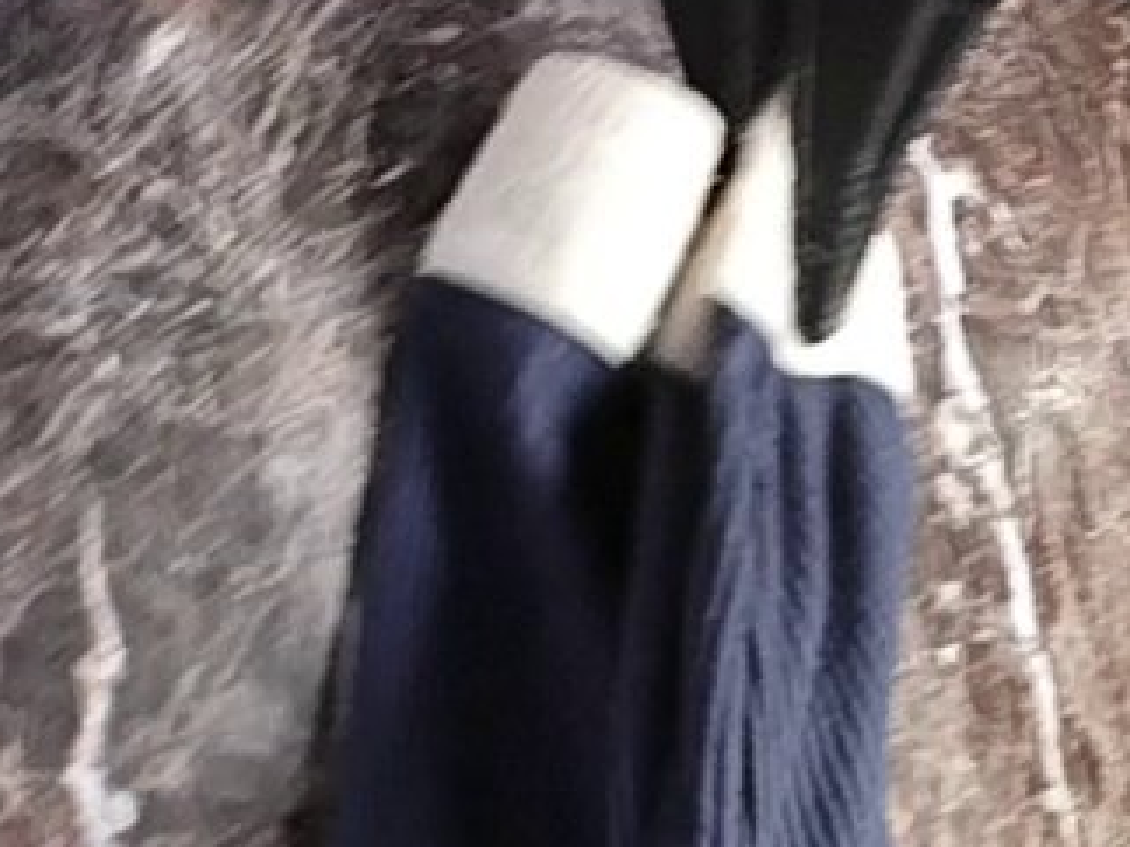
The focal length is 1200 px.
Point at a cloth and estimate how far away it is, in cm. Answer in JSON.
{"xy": [571, 768], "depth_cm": 14.7}
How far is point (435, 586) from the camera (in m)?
0.154
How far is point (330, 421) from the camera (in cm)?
15.8
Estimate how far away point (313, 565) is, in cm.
15.0
